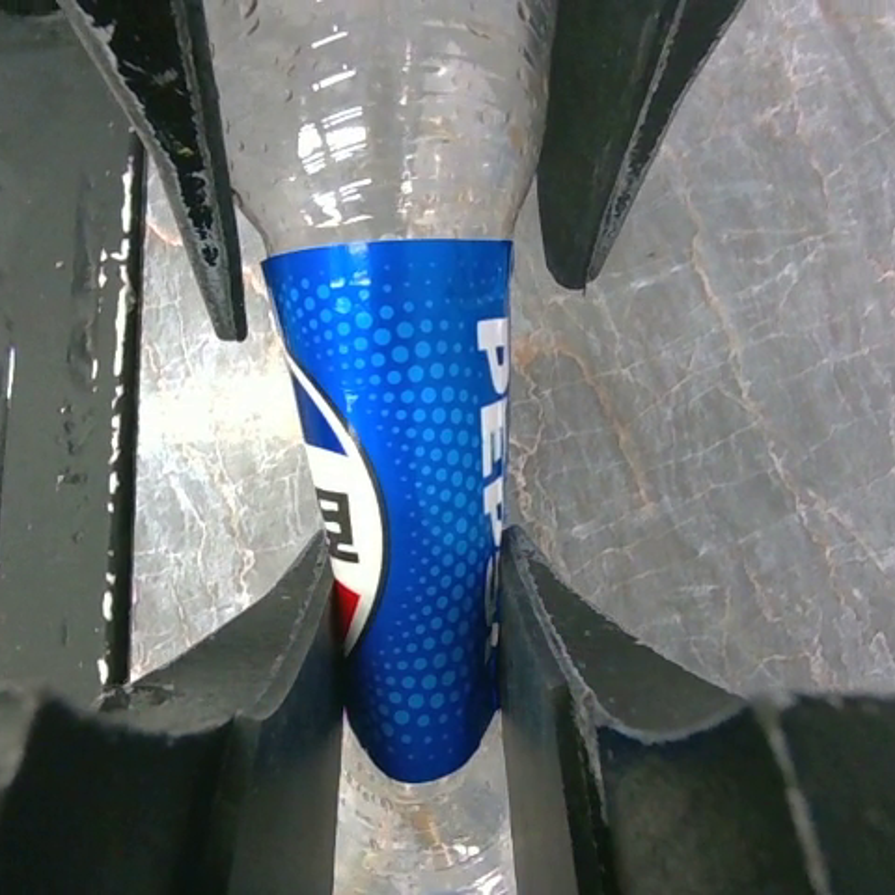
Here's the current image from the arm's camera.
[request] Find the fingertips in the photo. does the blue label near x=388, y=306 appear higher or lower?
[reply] Higher
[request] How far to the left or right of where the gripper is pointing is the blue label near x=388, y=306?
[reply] Left: 0.004 meters
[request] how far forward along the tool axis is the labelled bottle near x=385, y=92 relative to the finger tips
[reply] Roughly 0.018 meters
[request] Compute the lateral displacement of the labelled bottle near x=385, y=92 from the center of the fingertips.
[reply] Left: 0.004 meters
